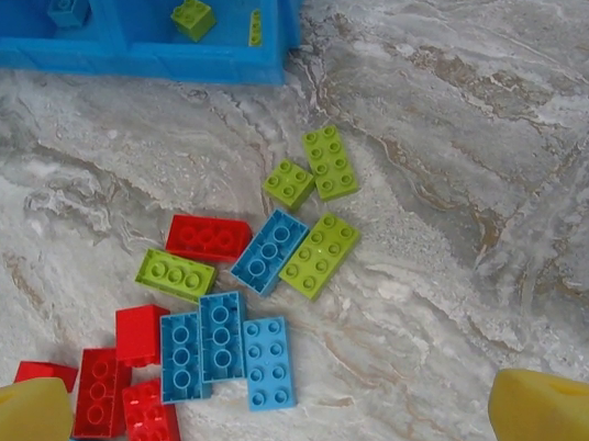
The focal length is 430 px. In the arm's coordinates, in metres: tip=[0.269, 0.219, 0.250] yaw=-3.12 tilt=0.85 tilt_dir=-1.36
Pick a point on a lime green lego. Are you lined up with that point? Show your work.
Lime green lego: at (331, 241)
Spot straight below the gripper: (346, 400)
Offset right in the picture ≈ -0.003 m
Offset up in the picture ≈ 0.113 m
Picture right, in the arm's axes = (cos(yaw), sin(yaw)) = (cos(-3.12), sin(-3.12)) = (-1.000, -0.022)
Picture up, in the arm's axes = (-sin(yaw), cos(yaw)) = (0.022, -1.000)
Move = offset right × picture right + offset up × picture up = -0.003 × (-1.000, -0.022) + 0.113 × (0.022, -1.000) = (0.005, -0.113) m
Goal = tip + move = (0.269, 0.219) + (0.005, -0.113) = (0.274, 0.106) m
Length of the move = √(0.005² + (-0.113)²) = 0.113 m
Lined up (within 0.02 m)? 0.113 ≥ 0.02, so no
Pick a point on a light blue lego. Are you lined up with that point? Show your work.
Light blue lego: at (267, 357)
Spot straight below the gripper: (346, 400)
Offset right in the picture ≈ -0.053 m
Offset up in the picture ≈ 0.030 m
Picture right, in the arm's axes = (cos(yaw), sin(yaw)) = (cos(-3.12), sin(-3.12)) = (-1.000, -0.022)
Picture up, in the arm's axes = (-sin(yaw), cos(yaw)) = (0.022, -1.000)
Move = offset right × picture right + offset up × picture up = -0.053 × (-1.000, -0.022) + 0.030 × (0.022, -1.000) = (0.054, -0.029) m
Goal = tip + move = (0.269, 0.219) + (0.054, -0.029) = (0.323, 0.190) m
Length of the move = √(0.054² + (-0.029)²) = 0.061 m
Lined up (within 0.02 m)? 0.061 ≥ 0.02, so no
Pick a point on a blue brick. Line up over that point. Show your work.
Blue brick: at (257, 269)
Spot straight below the gripper: (346, 400)
Offset right in the picture ≈ -0.061 m
Offset up in the picture ≈ 0.096 m
Picture right, in the arm's axes = (cos(yaw), sin(yaw)) = (cos(-3.12), sin(-3.12)) = (-1.000, -0.022)
Picture up, in the arm's axes = (-sin(yaw), cos(yaw)) = (0.022, -1.000)
Move = offset right × picture right + offset up × picture up = -0.061 × (-1.000, -0.022) + 0.096 × (0.022, -1.000) = (0.063, -0.095) m
Goal = tip + move = (0.269, 0.219) + (0.063, -0.095) = (0.332, 0.124) m
Length of the move = √(0.063² + (-0.095)²) = 0.114 m
Lined up before the move (within 0.02 m)? 0.114 ≥ 0.02, so no
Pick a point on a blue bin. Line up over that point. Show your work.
Blue bin: at (121, 33)
Spot straight below the gripper: (346, 400)
Offset right in the picture ≈ -0.167 m
Offset up in the picture ≈ 0.299 m
Picture right, in the arm's axes = (cos(yaw), sin(yaw)) = (cos(-3.12), sin(-3.12)) = (-1.000, -0.022)
Picture up, in the arm's axes = (-sin(yaw), cos(yaw)) = (0.022, -1.000)
Move = offset right × picture right + offset up × picture up = -0.167 × (-1.000, -0.022) + 0.299 × (0.022, -1.000) = (0.174, -0.295) m
Goal = tip + move = (0.269, 0.219) + (0.174, -0.295) = (0.443, -0.076) m
Length of the move = √(0.174² + (-0.295)²) = 0.342 m
Lined up before the move (within 0.02 m)? 0.342 ≥ 0.02, so no
